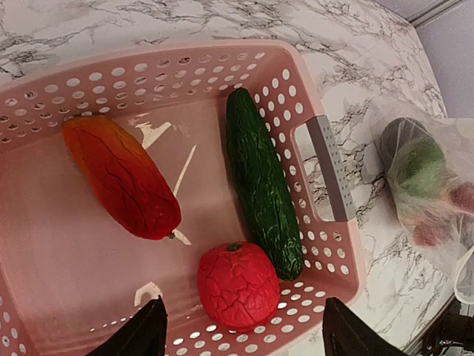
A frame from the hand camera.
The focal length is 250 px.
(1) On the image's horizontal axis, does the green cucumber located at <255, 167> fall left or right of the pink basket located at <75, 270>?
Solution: right
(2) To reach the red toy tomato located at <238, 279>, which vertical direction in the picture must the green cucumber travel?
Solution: down
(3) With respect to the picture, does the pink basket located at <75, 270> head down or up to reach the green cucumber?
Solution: up
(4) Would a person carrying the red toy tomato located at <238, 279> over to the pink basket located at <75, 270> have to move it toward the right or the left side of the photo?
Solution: left
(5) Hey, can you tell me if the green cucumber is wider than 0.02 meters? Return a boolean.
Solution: true
